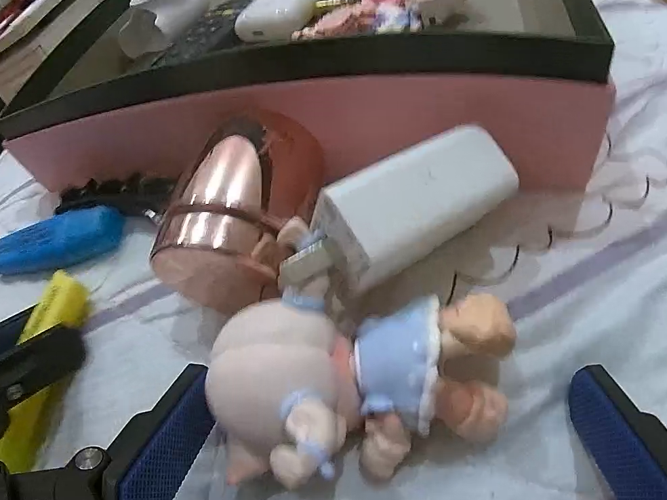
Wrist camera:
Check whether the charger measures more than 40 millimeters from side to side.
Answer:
no
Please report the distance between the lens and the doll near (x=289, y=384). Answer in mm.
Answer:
84 millimeters
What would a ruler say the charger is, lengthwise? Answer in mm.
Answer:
66 millimeters
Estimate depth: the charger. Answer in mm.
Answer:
89 millimeters
